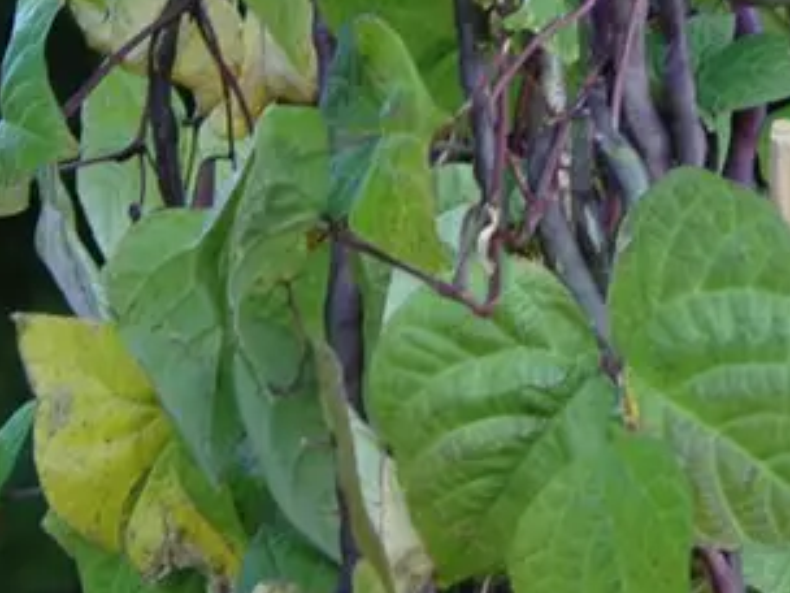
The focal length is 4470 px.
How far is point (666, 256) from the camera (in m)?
1.787
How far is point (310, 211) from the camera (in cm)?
179.2
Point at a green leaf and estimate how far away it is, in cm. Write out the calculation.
Location: (284, 316)
Edges: (274, 107), (326, 555)
Size in the image = sqrt((326 - 274)^2 + (555 - 107)^2) = 451 px
Real size ≈ 18.1 cm
Distance from the camera = focal length * real size / size in the image = 4470 * 18.1 / 451 = 179.4 cm
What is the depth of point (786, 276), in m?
1.787
